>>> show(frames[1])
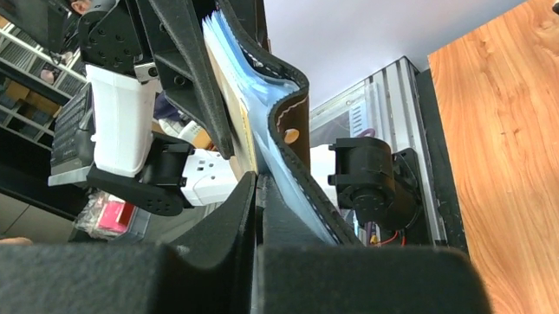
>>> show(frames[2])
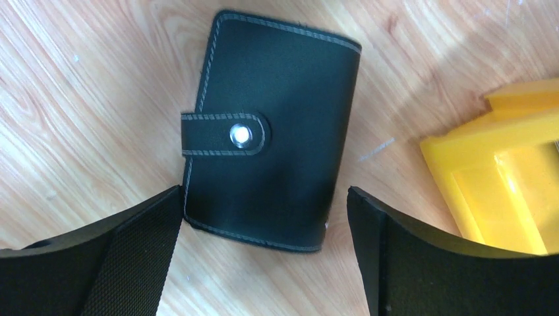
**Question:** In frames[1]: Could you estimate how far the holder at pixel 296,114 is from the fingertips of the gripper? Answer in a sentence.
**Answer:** The distance from the fingertips to the holder at pixel 296,114 is 3.8 centimetres.

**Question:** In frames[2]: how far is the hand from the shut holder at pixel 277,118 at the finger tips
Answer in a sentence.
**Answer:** The straight-line distance between the gripper tips and the shut holder at pixel 277,118 is 4.2 centimetres.

